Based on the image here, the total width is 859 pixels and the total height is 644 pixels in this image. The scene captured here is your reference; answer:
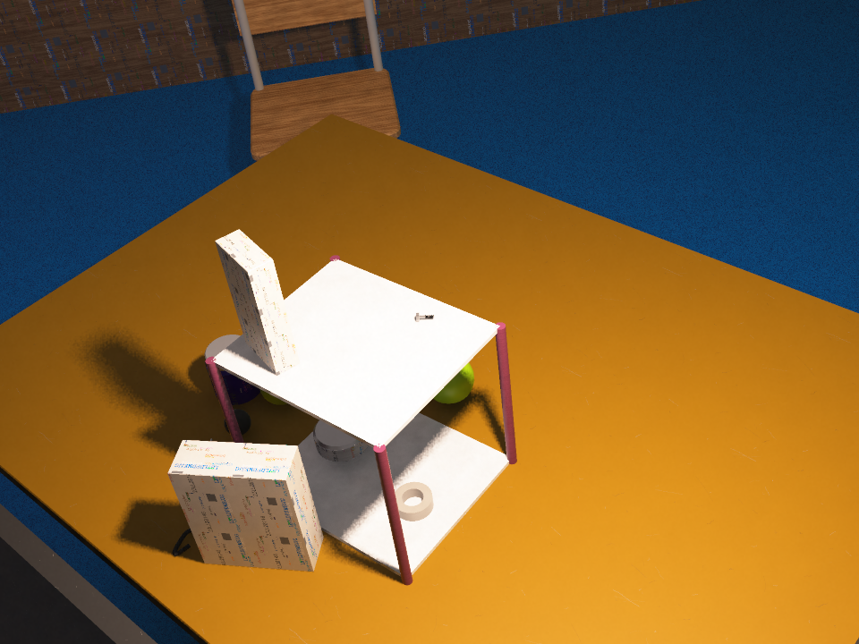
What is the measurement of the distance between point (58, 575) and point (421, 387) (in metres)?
0.583

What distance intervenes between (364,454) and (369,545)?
0.173 m

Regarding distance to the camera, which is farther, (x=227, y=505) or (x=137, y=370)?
(x=137, y=370)

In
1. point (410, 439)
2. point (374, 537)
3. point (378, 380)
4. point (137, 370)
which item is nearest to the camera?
point (378, 380)

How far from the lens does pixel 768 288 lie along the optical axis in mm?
1833

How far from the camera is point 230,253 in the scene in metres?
1.316

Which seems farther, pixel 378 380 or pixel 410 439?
pixel 410 439

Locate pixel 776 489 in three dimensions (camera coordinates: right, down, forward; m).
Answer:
(0.494, 0.239, 1.509)

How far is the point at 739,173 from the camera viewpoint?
349.7 cm

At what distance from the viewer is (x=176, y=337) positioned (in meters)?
1.910

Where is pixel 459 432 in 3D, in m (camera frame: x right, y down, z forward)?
(0.047, 0.172, 1.651)

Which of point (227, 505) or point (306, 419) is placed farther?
point (306, 419)

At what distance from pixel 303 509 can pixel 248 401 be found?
0.364 meters

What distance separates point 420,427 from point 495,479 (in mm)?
160

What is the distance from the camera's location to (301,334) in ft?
4.779

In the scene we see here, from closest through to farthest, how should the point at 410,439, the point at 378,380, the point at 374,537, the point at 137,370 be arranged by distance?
the point at 378,380, the point at 374,537, the point at 410,439, the point at 137,370

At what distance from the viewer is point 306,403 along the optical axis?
1354 millimetres

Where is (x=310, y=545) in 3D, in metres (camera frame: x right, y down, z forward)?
(-0.165, 0.311, 1.474)

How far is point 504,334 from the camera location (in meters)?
1.427

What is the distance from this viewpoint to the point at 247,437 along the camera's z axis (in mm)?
1702

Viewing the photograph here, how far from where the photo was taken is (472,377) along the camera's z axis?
168.4cm

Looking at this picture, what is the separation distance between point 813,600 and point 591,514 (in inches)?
12.35

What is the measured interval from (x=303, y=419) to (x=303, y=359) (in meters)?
0.321
